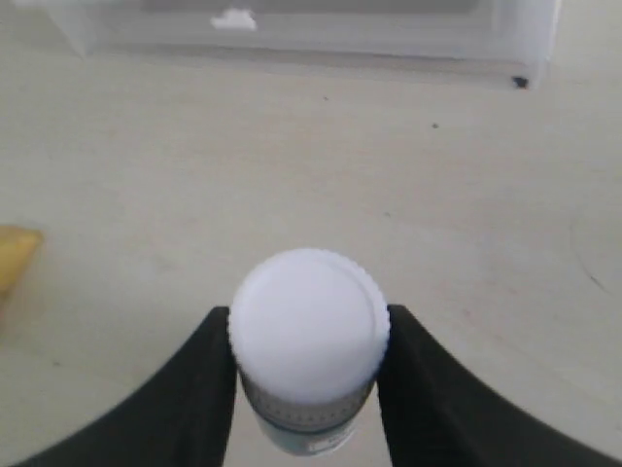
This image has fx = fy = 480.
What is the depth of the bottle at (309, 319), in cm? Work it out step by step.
Real span: about 4.0 cm
Endpoints: (309, 248), (309, 437)
Span in pixels = 437 - 248 = 189 px
Distance from the camera = focal length * real span / span in pixels = 480 * 4.0 / 189 = 10.2 cm
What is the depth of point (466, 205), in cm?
22.3
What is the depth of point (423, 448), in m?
0.079
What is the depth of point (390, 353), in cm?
10.1
